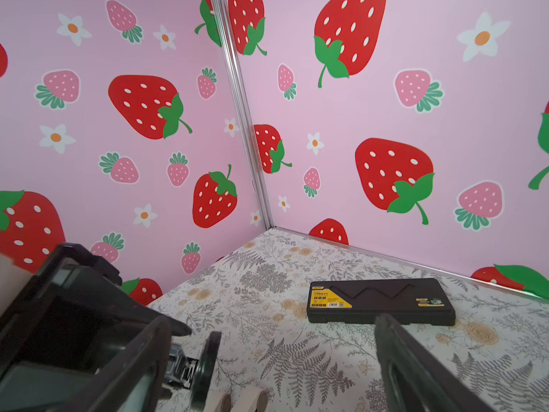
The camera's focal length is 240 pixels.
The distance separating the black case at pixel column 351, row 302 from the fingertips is 41.3 cm.
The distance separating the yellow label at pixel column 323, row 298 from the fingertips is 42.3 cm.
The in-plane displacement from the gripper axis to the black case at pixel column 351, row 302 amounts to 15.3 cm right and 28.8 cm down.
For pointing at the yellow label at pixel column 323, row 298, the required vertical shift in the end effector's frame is down.
